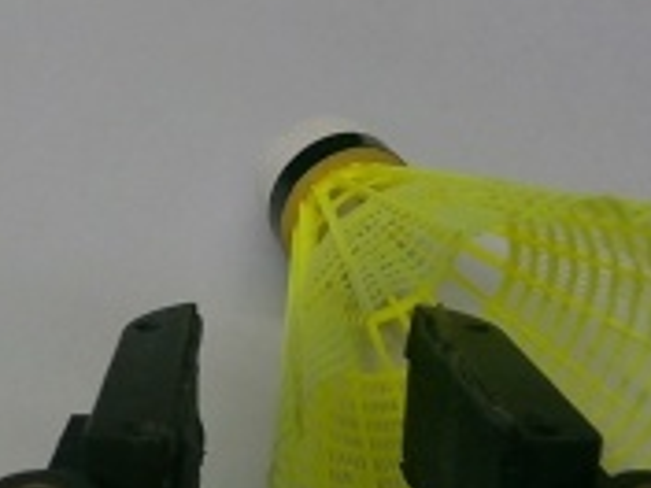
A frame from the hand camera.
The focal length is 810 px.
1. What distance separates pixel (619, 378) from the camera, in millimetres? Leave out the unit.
129
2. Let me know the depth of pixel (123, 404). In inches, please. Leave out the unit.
2.9
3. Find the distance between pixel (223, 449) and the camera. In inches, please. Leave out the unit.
5.2
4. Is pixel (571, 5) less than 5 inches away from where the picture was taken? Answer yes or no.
no
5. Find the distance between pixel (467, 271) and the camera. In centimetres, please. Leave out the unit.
14.2
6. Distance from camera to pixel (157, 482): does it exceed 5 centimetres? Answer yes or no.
yes
